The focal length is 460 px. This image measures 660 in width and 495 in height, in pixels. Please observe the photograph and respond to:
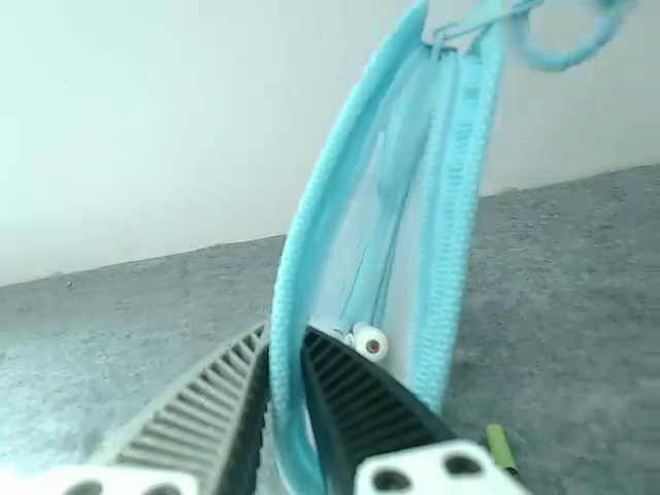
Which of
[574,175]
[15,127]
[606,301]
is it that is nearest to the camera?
[606,301]

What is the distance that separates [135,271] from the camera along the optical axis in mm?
439

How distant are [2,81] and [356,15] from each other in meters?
0.29

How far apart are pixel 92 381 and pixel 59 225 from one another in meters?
0.18

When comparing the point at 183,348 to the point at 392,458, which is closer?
the point at 392,458

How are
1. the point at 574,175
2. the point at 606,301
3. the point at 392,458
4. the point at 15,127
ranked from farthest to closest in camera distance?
the point at 574,175 > the point at 15,127 > the point at 606,301 > the point at 392,458

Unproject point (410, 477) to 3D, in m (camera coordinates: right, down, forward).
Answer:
(0.012, 0.035, 0.071)

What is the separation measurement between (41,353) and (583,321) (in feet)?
1.26

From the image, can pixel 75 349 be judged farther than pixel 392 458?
Yes

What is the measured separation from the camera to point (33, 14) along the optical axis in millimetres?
354

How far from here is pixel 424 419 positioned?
0.09m

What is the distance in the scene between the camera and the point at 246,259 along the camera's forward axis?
429mm

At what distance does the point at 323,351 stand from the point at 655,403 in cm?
21.5

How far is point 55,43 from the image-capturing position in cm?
36.5

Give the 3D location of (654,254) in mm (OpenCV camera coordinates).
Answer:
(241, 3, 345)

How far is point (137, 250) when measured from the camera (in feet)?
1.48

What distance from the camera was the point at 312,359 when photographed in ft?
0.38

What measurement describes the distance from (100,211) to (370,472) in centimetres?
42.6

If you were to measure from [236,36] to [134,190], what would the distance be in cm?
16.4

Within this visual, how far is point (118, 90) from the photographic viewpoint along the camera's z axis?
385 mm

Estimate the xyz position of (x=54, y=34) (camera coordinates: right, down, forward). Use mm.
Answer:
(-214, -167, 362)

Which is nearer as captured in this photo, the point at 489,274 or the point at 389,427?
the point at 389,427

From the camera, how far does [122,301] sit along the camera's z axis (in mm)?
398
